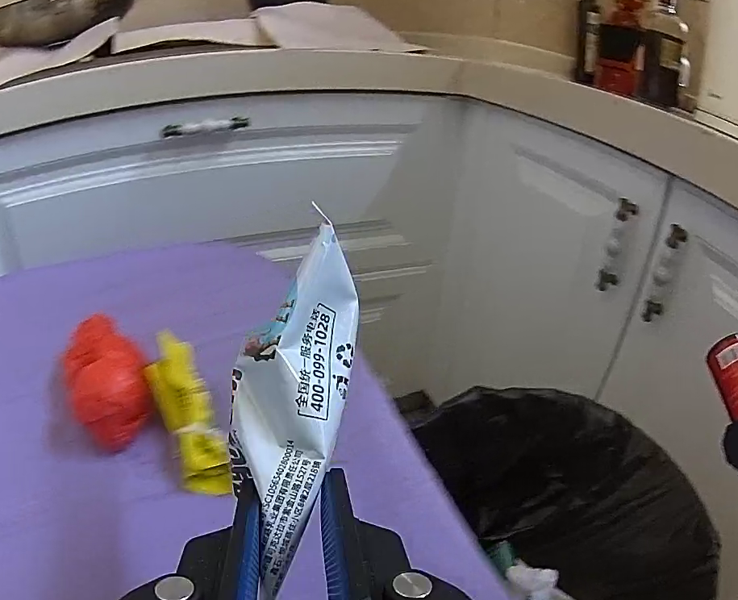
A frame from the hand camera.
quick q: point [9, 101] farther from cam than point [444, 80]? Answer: No.
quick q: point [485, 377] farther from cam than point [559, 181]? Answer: Yes.
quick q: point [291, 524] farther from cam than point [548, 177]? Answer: No.
